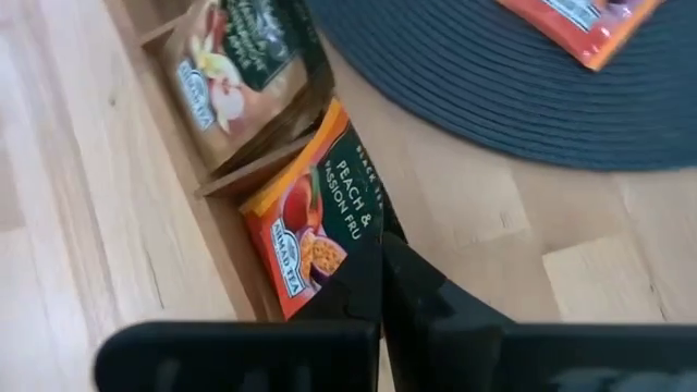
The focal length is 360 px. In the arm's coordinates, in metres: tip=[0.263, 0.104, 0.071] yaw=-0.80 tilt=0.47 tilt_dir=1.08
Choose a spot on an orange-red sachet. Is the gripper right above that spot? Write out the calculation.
Orange-red sachet: at (316, 212)
Spot straight below the gripper: (391, 244)
Gap right in the image ≈ -0.026 m
Gap up in the image ≈ 0.014 m
Image right, in the arm's axes = (cos(yaw), sin(yaw)) = (cos(-0.80), sin(-0.80)) = (0.697, -0.717)
Image up, in the arm's axes = (-sin(yaw), cos(yaw)) = (0.717, 0.697)
Move = gap right * image right + gap up * image up = -0.026 * (0.697, -0.717) + 0.014 * (0.717, 0.697) = (-0.008, 0.028) m
New position = tip + move = (0.263, 0.104) + (-0.008, 0.028) = (0.255, 0.132) m
Distance to move = sqrt((-0.008)^2 + 0.028^2) = 0.029 m
Lined up (within 0.02 m)? 0.029 >= 0.02, so no
